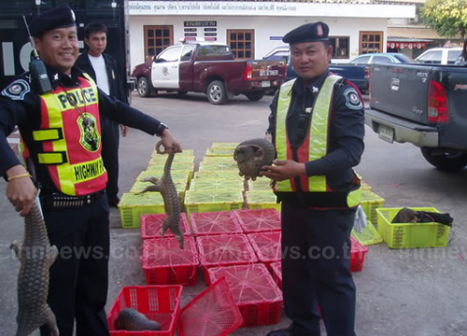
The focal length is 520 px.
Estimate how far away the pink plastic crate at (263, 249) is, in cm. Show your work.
Edges: (247, 236), (281, 236)
Real size ~ 30.3 cm
Size in the image = 281 - 247 = 34 px
Distance from the camera = focal length * real size / size in the image = 520 * 30.3 / 34 = 463.4 cm
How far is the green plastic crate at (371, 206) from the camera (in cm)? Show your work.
Edges: (372, 191), (372, 224)
Real size ~ 35.8 cm
Size in the image = 224 - 191 = 33 px
Distance from the camera = focal length * real size / size in the image = 520 * 35.8 / 33 = 564.1 cm
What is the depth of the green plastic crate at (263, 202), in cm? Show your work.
Edges: (247, 204), (280, 204)
Real size ~ 35.6 cm
Size in the image = 280 - 247 = 33 px
Distance from the camera = focal length * real size / size in the image = 520 * 35.6 / 33 = 561.0 cm
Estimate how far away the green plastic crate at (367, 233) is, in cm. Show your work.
Edges: (367, 220), (381, 242)
Real size ~ 26.5 cm
Size in the image = sqrt((381 - 367)**2 + (242 - 220)**2) = 26 px
Distance from the camera = focal length * real size / size in the image = 520 * 26.5 / 26 = 530.0 cm
